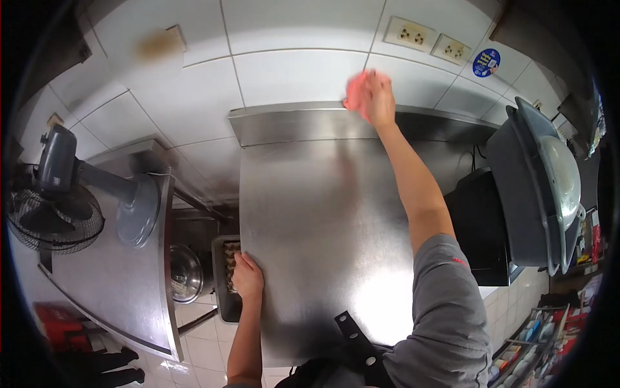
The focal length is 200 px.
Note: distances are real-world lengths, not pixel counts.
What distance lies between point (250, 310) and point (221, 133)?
0.49 metres

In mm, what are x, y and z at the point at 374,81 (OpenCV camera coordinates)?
(153, -260, 403)

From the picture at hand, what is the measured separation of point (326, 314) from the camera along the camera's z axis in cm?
45.9

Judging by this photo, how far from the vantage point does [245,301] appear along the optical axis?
41.5 cm

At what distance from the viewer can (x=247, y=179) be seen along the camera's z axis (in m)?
0.57

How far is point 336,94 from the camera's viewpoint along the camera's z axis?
53.8 centimetres

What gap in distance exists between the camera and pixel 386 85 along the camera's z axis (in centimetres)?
39.1

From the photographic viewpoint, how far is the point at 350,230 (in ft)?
1.75

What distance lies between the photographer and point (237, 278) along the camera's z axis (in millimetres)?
443

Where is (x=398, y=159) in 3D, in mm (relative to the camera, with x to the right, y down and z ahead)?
(183, -66, 378)

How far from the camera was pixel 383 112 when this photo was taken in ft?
1.34

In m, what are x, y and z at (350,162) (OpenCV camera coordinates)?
(0.156, -0.110, 0.752)

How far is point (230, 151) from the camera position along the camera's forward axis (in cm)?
64.6

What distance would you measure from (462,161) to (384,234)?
1.868 feet
